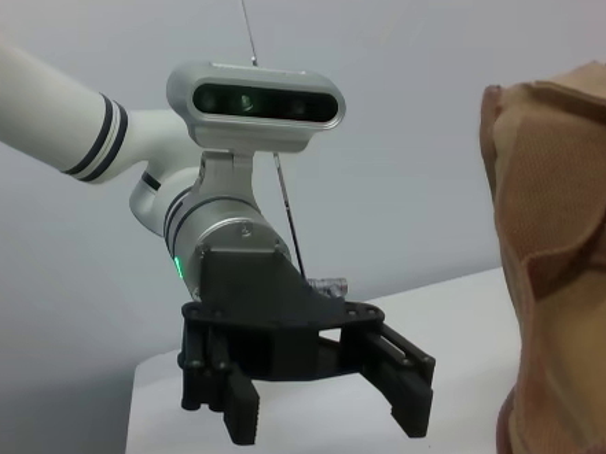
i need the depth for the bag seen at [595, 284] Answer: It's about 40.0 cm away.
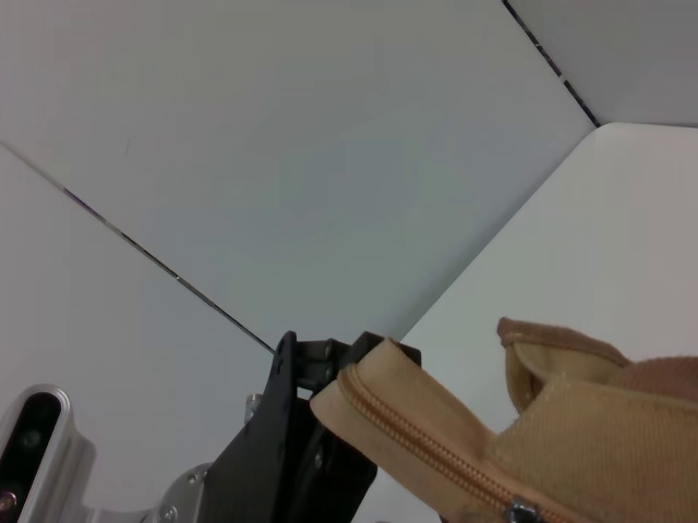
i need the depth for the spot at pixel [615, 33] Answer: It's about 53.2 cm away.
